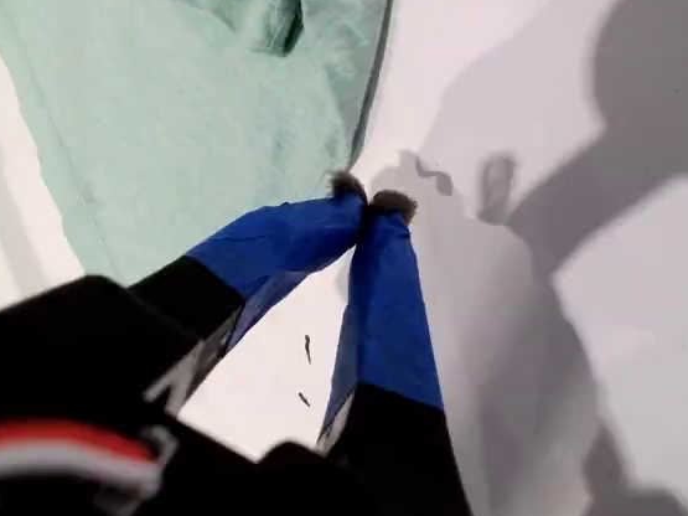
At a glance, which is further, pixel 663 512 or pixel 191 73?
pixel 191 73

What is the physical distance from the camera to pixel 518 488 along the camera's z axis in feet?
0.579

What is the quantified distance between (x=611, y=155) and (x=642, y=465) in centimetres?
7.9

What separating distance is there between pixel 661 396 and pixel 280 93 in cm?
14.5

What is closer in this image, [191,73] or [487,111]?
[487,111]

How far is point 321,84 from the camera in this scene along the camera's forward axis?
0.190 m

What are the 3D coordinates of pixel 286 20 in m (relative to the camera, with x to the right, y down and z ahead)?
(-0.018, -0.076, 0.197)

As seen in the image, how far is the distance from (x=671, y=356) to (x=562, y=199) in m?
0.046

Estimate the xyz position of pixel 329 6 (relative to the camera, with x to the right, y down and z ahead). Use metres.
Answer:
(-0.004, -0.075, 0.184)

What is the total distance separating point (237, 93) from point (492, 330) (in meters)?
0.123

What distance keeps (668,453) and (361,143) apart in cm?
12.0

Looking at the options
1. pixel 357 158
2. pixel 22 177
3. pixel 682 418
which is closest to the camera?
pixel 682 418

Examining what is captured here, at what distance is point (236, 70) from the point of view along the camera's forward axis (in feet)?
0.717

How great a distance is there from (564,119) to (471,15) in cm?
3.8

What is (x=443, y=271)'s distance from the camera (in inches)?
7.09

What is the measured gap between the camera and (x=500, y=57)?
0.518 feet

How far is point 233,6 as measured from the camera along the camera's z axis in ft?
0.689

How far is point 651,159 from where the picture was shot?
13.9 centimetres

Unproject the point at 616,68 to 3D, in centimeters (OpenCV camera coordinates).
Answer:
(6.3, -4.4, 14.0)

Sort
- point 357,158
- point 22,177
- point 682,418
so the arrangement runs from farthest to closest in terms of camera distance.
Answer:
point 22,177
point 357,158
point 682,418

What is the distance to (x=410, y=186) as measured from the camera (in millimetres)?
181

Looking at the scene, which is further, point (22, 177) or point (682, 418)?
point (22, 177)

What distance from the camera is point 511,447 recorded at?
0.176m
